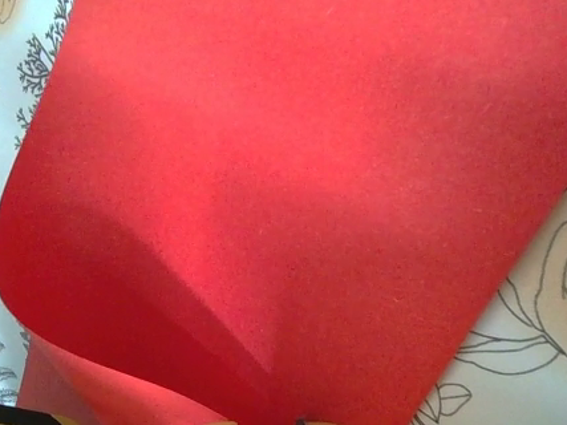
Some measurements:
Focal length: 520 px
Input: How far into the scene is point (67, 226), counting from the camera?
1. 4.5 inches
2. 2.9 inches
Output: 1. 4.5 inches
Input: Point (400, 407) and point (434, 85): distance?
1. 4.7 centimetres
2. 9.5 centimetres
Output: 1. 4.7 centimetres
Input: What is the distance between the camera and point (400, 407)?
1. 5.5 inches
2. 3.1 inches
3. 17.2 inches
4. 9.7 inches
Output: 2. 3.1 inches
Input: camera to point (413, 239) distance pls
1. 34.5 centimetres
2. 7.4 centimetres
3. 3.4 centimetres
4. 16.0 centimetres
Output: 2. 7.4 centimetres
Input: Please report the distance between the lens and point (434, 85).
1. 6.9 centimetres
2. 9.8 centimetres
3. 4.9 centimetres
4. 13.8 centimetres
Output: 1. 6.9 centimetres
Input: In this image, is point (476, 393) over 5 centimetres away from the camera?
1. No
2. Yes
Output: 2. Yes
